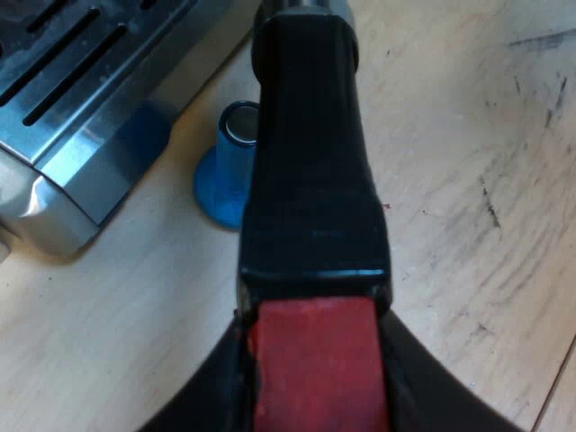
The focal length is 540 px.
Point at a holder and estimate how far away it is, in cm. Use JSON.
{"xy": [306, 108], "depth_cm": 11.4}
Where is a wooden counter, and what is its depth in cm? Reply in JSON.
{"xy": [468, 180], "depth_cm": 32.0}
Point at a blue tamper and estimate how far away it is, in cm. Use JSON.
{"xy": [225, 175], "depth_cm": 26.1}
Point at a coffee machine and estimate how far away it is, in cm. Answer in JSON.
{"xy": [90, 99], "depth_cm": 24.4}
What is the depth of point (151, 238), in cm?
28.4
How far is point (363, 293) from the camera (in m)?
0.091
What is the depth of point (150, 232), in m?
0.285
